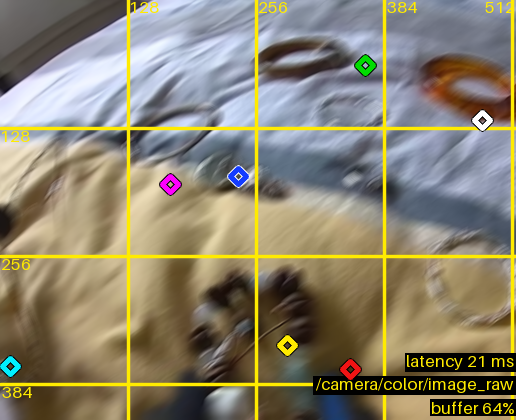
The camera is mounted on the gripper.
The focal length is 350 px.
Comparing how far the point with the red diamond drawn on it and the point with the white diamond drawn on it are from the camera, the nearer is the point with the red diamond drawn on it.
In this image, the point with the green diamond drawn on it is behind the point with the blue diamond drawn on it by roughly 0.064 meters.
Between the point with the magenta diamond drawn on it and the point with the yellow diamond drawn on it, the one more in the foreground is the point with the yellow diamond drawn on it.
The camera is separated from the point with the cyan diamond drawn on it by 0.129 meters.
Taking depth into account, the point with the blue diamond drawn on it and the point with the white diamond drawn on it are 0.157 meters apart.
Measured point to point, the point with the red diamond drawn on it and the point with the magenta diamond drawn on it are 0.137 meters apart.
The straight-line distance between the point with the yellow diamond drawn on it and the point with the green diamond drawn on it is 0.220 meters.
